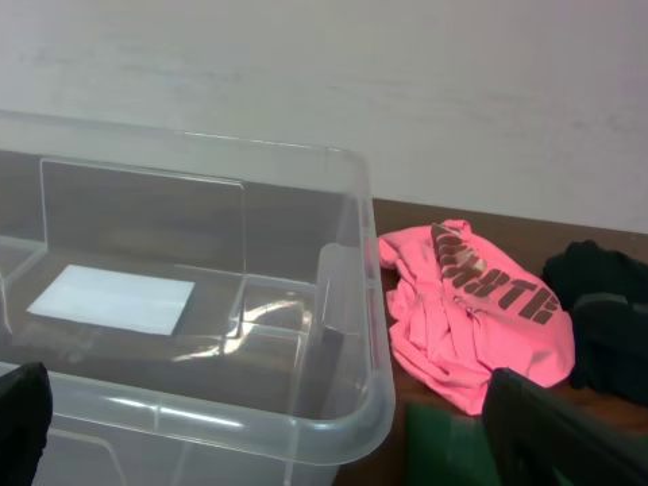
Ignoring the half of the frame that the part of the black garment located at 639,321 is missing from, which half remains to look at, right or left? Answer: Right
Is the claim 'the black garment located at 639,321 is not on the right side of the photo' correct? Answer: No
